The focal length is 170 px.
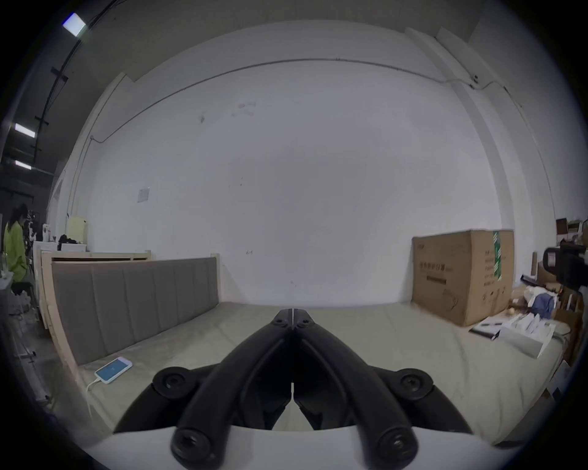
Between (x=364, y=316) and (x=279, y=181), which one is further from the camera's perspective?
(x=279, y=181)

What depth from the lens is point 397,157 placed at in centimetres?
121.1

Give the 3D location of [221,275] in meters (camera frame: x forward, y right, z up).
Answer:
(1.283, -0.575, -0.316)

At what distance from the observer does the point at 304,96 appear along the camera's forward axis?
4.435 ft

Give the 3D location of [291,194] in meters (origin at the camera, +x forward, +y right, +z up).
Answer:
(1.277, -0.025, 0.309)

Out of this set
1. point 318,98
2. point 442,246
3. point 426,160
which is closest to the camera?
point 442,246

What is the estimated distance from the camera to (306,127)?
4.318ft

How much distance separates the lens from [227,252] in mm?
1292

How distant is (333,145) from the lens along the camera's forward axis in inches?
50.26

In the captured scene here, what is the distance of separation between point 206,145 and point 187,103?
97.8cm

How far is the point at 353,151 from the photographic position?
125.5cm

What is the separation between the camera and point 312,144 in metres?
1.295

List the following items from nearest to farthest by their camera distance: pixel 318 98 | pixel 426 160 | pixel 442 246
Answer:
pixel 442 246 → pixel 426 160 → pixel 318 98

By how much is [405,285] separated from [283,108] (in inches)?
73.62

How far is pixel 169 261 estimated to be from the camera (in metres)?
0.752

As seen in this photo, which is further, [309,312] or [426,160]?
[426,160]

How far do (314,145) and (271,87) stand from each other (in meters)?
0.937

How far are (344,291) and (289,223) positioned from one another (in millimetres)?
635

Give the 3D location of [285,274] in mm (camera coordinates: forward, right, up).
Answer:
(1232, -66, -281)

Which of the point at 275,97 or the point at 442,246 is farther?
the point at 275,97

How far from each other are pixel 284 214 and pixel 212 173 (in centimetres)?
76.2

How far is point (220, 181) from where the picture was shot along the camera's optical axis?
1353mm

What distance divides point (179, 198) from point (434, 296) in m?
2.175
